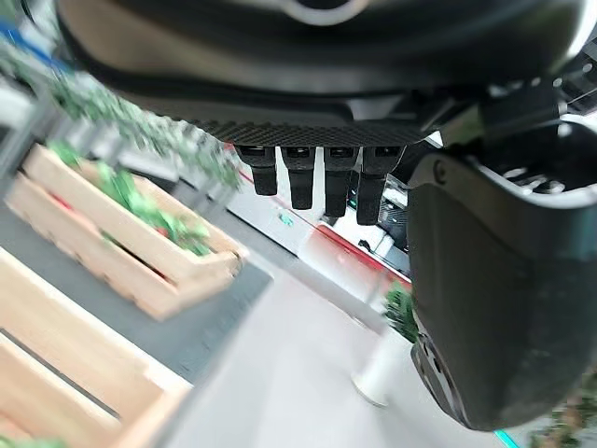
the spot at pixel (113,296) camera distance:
20.1 inches.
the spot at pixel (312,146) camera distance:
3.7 inches.
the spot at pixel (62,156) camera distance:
21.7 inches.
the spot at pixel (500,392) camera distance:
2.4 inches.
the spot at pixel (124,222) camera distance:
20.3 inches.
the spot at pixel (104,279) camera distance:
20.5 inches.
